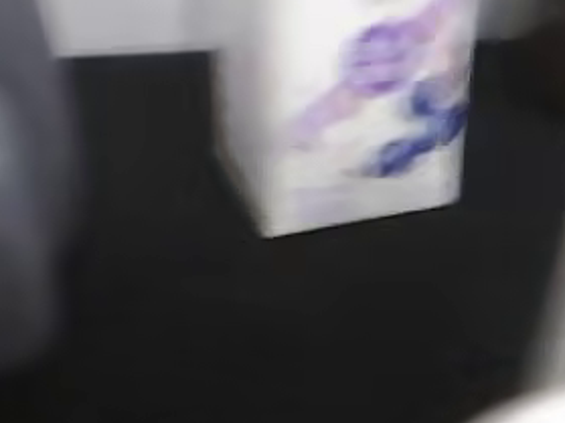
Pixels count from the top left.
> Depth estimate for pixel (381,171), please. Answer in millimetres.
257 mm.
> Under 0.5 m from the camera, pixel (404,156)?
Yes.
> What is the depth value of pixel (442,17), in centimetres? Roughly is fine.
24 cm.
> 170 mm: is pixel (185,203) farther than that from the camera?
Yes.
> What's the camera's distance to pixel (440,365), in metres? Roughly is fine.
0.21 m.
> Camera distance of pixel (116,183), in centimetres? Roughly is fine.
28 cm.
